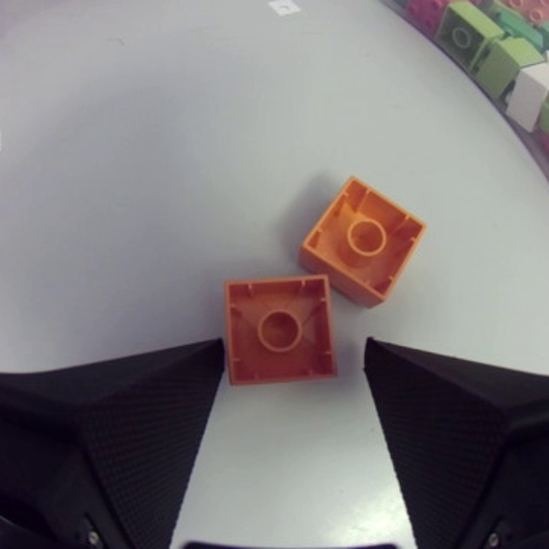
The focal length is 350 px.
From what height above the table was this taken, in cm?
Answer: 13 cm
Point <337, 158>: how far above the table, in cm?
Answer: 0 cm
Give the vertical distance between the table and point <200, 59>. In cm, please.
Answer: 0 cm
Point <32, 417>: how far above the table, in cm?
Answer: 8 cm
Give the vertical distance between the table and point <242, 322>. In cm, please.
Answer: 2 cm
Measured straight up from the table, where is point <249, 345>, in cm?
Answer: 2 cm
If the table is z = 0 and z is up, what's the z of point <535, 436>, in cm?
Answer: 8 cm
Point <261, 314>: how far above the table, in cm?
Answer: 2 cm
